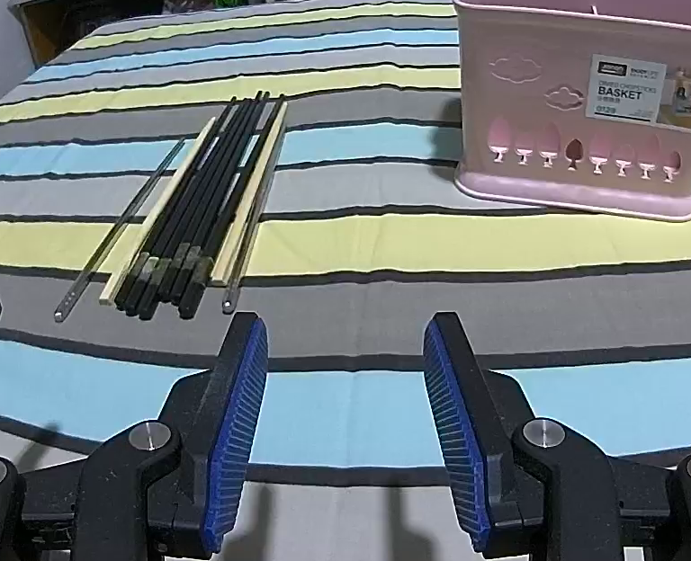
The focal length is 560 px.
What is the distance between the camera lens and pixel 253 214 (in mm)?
311

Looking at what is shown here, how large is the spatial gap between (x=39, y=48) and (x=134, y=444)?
65.40 inches

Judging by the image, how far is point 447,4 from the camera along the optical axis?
58.4 centimetres

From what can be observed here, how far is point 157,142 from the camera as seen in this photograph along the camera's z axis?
0.392m

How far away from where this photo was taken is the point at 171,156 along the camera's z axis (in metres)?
0.372

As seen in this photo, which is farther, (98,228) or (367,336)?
(98,228)

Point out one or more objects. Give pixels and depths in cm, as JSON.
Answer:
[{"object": "pink holder", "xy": [593, 92], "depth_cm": 24.0}]

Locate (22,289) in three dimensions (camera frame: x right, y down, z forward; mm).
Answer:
(-185, 12, 281)

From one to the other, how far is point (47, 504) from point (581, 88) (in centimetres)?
26.6

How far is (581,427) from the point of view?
19.1cm

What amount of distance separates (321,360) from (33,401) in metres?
0.136

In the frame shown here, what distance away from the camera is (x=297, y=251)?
284mm

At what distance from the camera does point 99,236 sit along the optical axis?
1.026 ft

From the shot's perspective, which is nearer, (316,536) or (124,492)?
(124,492)

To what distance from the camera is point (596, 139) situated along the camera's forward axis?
258mm

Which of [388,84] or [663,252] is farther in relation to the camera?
[388,84]

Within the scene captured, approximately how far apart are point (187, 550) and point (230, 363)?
39 millimetres

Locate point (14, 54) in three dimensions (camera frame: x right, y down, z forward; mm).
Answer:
(-936, -597, 1256)
